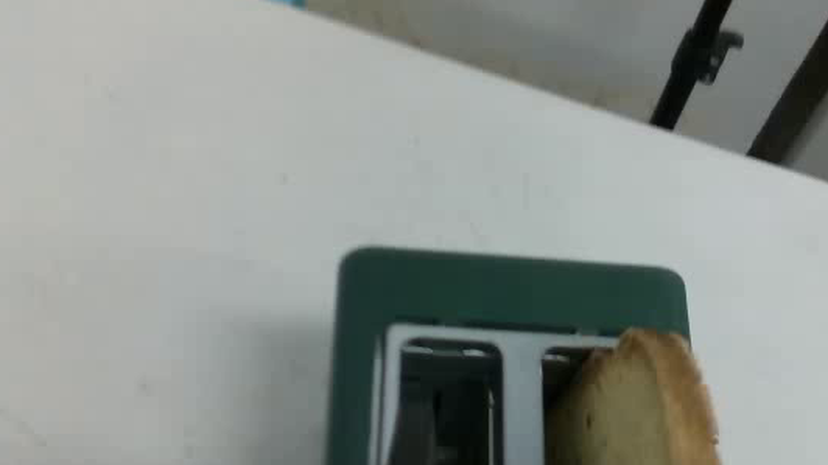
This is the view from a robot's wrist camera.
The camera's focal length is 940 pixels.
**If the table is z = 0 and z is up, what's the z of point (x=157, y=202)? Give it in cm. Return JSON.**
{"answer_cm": 0.0}

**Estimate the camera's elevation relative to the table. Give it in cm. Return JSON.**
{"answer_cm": 44.9}

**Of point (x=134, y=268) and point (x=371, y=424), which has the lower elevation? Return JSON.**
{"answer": "point (x=134, y=268)"}

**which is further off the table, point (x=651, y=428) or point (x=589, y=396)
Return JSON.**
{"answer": "point (x=651, y=428)"}

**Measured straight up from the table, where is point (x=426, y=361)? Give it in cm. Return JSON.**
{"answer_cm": 14.5}

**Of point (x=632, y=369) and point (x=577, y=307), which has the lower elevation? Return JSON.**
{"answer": "point (x=577, y=307)"}

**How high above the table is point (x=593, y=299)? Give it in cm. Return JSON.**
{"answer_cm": 16.2}

